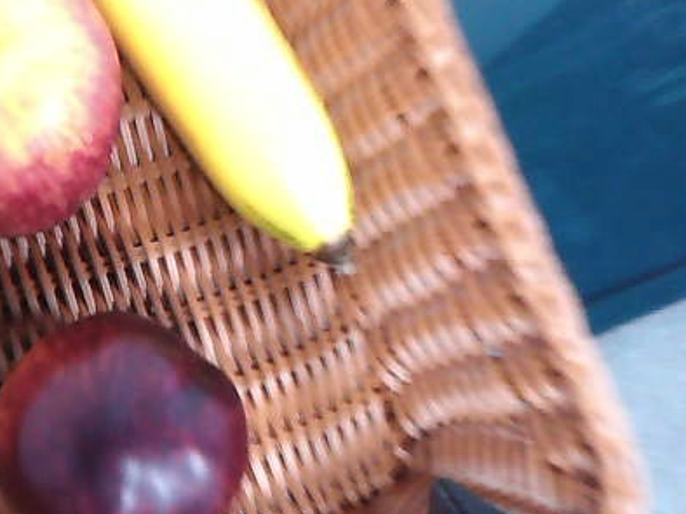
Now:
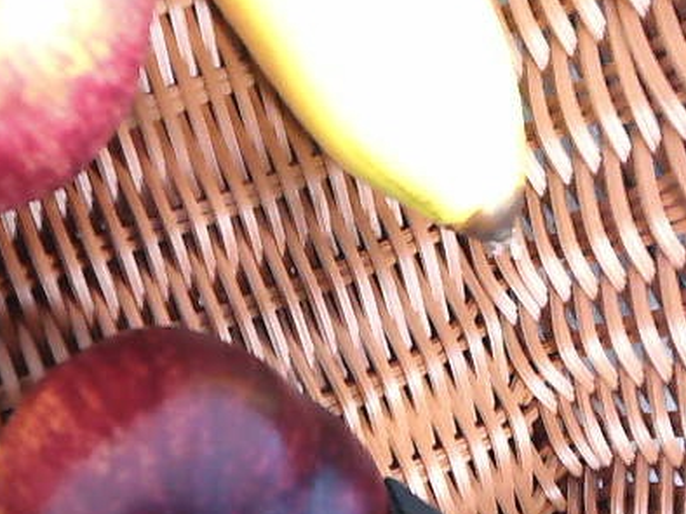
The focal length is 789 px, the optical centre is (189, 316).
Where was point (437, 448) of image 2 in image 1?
[318, 418]
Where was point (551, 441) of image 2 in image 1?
[395, 414]
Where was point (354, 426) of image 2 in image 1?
[257, 397]
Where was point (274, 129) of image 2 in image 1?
[203, 196]
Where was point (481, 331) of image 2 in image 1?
[345, 336]
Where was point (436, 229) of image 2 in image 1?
[313, 265]
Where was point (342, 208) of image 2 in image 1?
[249, 249]
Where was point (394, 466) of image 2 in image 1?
[286, 428]
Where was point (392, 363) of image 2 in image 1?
[284, 355]
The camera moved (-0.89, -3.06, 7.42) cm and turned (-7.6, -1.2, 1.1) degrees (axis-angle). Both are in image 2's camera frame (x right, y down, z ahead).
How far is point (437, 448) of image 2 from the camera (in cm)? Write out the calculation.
In image 1: (318, 418)
Lens distortion: small
With the camera's turn undone = (318, 418) rotated by (7.6, 1.2, -1.1) degrees = (335, 310)
Parallax in y = 310 - 448 = -138 px
Pixels from centre = 310 - 316 = -6 px
Depth = (focal length * move down - pixels from centre * move ahead) / parallax = (789 * (-3.06) - (-6) * 7.42) / (-138) = (-2414.34 - (-44.52)) / (-138) = -2369.82 / (-138) = 17.2 cm
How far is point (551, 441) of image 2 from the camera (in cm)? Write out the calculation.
In image 1: (395, 414)
Lens distortion: small
With the camera's turn undone = (395, 414) rotated by (7.6, 1.2, -1.1) degrees = (412, 305)
Parallax in x = 412 - 551 = -139 px
Pixels from centre = 412 - 189 = 223 px
Depth = (focal length * move right - pixels from centre * move ahead) / parallax = (789 * (-0.89) - 223 * 7.42) / (-139) = (-702.21 - 1654.66) / (-139) = -2356.87 / (-139) = 17.0 cm
